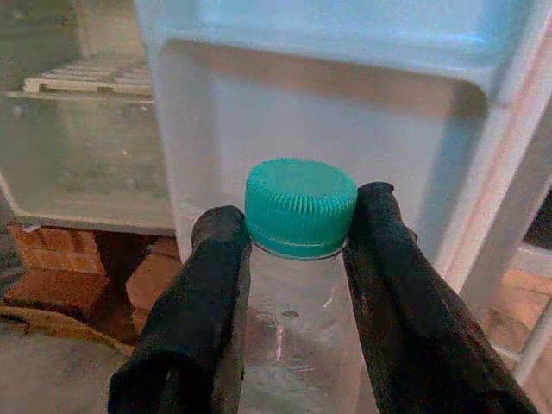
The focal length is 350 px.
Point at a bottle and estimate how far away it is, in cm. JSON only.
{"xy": [304, 360], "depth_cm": 11.8}
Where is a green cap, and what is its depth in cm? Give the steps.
Position in the image: (299, 200)
Opposite edges: (244, 203), (352, 215)
Apparent size = √((352 − 244)² + (215 − 203)²) = 109 px
Physical size ≈ 2.8 cm
Distance from the camera = focal length × physical size ÷ apparent size = 350 × 2.8 ÷ 109 = 9.0 cm
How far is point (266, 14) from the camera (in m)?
0.327
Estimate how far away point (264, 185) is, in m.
0.090
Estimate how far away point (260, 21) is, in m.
0.334
